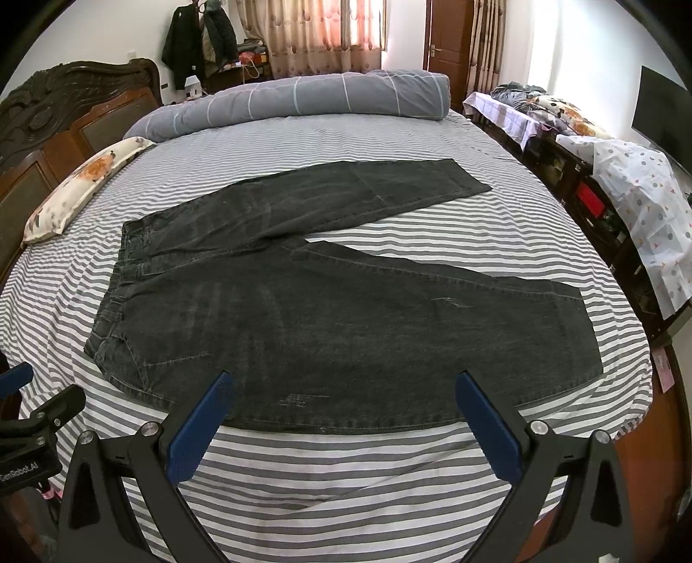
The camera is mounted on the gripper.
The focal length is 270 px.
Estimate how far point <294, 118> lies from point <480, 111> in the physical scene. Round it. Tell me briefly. The estimated distance from point <294, 118> to point <480, 111> is 231 cm.
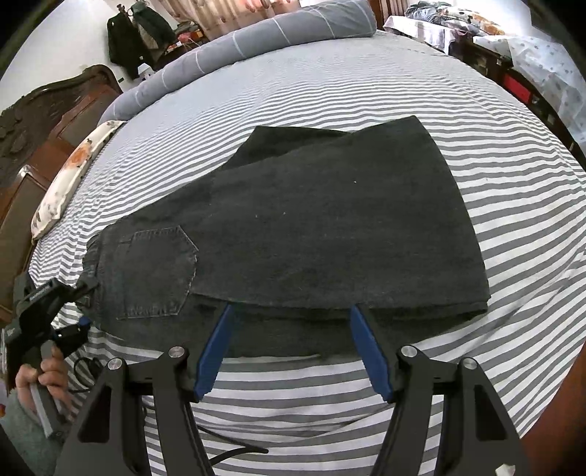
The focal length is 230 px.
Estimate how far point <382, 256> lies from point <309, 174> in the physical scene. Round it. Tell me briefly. The estimated distance from point <382, 256> to point <309, 174> is 12 cm.
